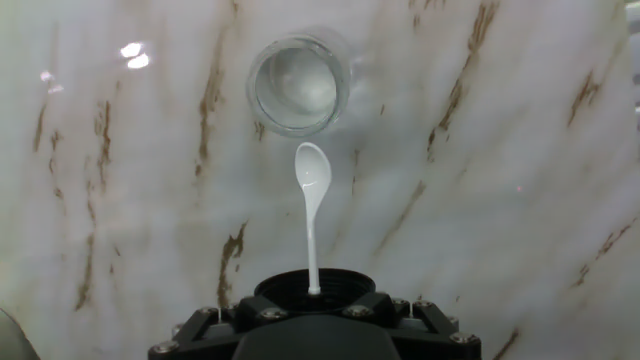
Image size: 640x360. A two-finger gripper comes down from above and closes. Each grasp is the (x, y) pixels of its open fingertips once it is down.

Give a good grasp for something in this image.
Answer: [[253, 38], [346, 126]]

